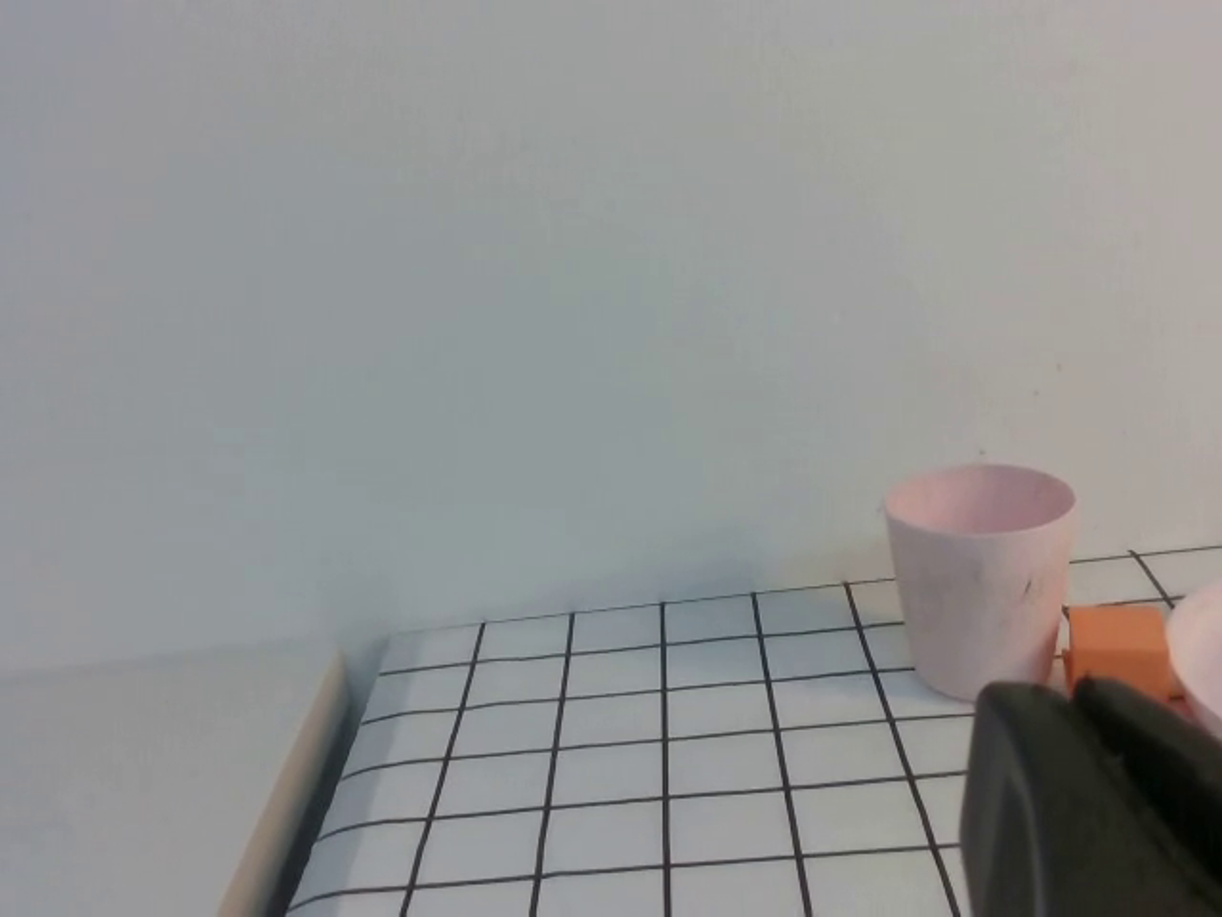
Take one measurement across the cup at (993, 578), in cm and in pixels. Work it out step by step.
Real span ≈ 6.9 cm
Edges: (899, 593), (1065, 568)
Apparent span = sqrt((1065 - 899)^2 + (593 - 568)^2) = 168 px
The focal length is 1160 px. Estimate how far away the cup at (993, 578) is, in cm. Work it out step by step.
Depth = focal length * real span / apparent span = 1160 * 6.9 / 168 = 47.6 cm
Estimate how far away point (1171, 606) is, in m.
0.571
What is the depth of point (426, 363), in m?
0.597
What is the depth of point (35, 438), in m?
0.617
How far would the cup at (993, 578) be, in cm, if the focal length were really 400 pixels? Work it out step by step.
Depth = focal length * real span / apparent span = 400 * 6.9 / 168 = 16.4 cm
